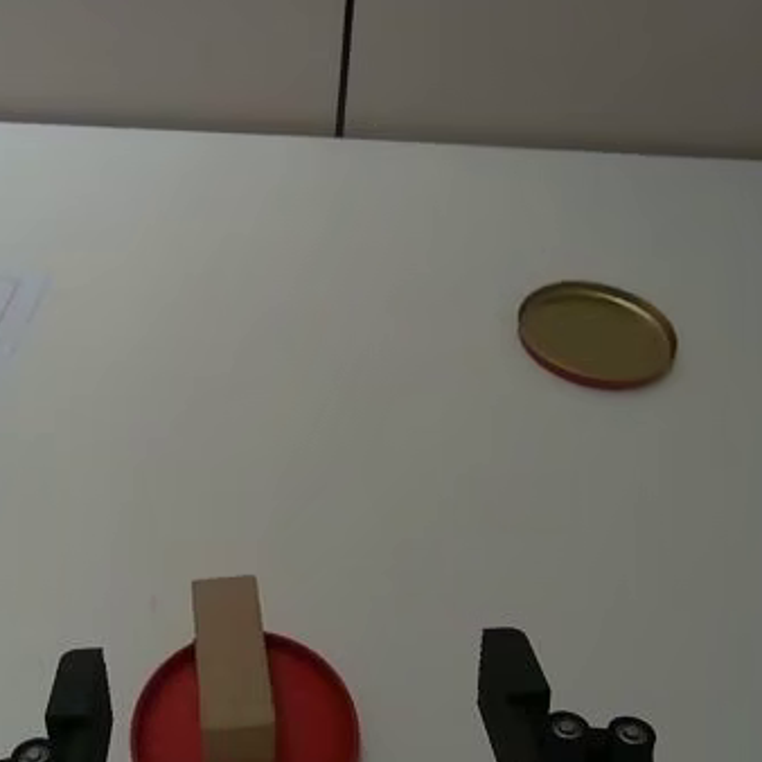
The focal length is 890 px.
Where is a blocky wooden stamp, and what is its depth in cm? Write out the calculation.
Position in the image: (231, 675)
Endpoints: (198, 682), (268, 677)
Apparent size = sqrt((268 - 198)^2 + (682 - 677)^2) = 70 px
True size ≈ 1.8 cm
Distance = focal length * true size / apparent size = 890 * 1.8 / 70 = 22.9 cm
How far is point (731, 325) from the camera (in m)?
0.380
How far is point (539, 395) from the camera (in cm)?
35.1
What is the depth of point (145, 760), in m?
0.247
